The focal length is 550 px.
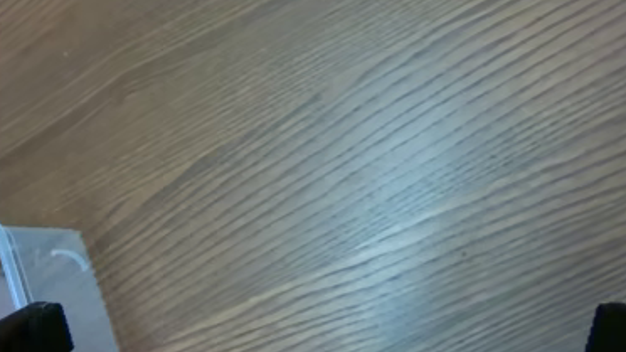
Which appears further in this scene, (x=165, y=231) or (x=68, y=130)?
(x=68, y=130)

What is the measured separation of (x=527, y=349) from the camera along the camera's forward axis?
14.87 inches

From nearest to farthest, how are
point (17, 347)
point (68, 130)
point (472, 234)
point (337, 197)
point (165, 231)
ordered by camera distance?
point (17, 347) → point (472, 234) → point (337, 197) → point (165, 231) → point (68, 130)

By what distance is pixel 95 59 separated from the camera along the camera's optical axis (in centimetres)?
48.5

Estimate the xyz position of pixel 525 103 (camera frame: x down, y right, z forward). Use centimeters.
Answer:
(-5.2, 15.2, 38.4)

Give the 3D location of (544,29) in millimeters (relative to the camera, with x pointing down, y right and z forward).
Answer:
(-105, 166, 382)

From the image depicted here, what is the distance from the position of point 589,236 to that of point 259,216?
0.238 meters

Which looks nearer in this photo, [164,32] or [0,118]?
[164,32]

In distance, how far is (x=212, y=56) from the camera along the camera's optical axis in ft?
1.487

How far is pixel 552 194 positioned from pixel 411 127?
4.28 inches

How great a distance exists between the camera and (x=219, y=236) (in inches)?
17.47

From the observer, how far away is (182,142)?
0.457 metres

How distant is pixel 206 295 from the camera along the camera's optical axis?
17.50 inches

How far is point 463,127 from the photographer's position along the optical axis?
0.395 metres

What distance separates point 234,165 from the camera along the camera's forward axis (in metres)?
0.443

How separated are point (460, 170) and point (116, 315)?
0.995ft

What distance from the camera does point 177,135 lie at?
45.8 cm

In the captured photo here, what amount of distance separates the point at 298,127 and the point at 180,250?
140 mm

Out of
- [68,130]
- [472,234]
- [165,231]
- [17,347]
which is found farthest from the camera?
[68,130]

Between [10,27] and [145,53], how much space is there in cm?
15.2

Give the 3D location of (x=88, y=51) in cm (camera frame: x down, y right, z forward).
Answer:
(-11.3, -20.3, 48.7)

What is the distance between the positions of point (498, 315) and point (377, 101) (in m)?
0.175

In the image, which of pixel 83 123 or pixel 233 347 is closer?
pixel 233 347
